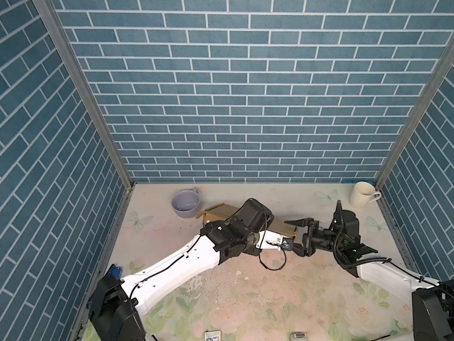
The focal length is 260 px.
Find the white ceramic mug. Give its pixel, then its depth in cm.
(363, 193), 109.2 cm
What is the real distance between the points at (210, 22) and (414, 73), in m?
0.700
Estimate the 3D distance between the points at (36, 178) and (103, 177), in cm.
35.7
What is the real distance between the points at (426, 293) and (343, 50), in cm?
75.0
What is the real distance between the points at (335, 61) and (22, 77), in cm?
90.1
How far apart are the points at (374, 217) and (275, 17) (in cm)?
83.8
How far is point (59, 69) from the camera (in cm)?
82.0
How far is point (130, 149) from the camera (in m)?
1.128
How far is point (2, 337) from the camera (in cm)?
61.1
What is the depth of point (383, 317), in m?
0.859
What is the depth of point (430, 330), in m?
0.440
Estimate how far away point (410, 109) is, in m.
1.000
